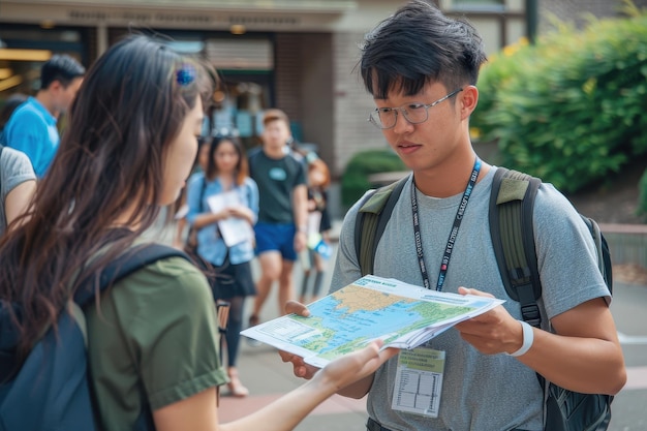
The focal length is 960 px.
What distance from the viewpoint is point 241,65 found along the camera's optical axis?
1872cm

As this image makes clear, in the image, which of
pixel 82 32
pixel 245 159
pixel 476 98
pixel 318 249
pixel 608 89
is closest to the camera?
pixel 476 98

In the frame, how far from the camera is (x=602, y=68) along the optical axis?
42.6ft

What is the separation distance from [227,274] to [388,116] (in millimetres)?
4615

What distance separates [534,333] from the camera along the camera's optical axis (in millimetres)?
2268

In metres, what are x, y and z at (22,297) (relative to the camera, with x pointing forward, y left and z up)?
(1.75, 0.55, -0.15)

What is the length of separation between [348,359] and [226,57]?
17053 mm

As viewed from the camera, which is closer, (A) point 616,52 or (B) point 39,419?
(B) point 39,419

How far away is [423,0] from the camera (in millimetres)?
2773

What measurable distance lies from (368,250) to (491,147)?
13.1 metres

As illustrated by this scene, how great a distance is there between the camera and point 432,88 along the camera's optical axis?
2520 millimetres

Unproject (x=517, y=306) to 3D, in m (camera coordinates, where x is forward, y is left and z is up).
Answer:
(2.39, -0.48, -0.23)

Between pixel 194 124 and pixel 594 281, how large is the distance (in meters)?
1.07

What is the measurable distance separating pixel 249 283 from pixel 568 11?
15308mm

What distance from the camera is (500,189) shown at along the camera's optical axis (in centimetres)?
248

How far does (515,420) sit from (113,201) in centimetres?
118

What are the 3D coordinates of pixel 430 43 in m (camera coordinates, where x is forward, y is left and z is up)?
(2.50, -0.28, 0.45)

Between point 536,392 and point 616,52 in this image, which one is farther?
point 616,52

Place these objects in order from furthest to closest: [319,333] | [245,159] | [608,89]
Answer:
[608,89]
[245,159]
[319,333]

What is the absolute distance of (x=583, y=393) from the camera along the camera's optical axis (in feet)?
8.11

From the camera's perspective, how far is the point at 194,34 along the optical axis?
60.3 feet

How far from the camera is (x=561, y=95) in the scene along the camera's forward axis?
13227 millimetres

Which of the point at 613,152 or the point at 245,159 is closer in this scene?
the point at 245,159
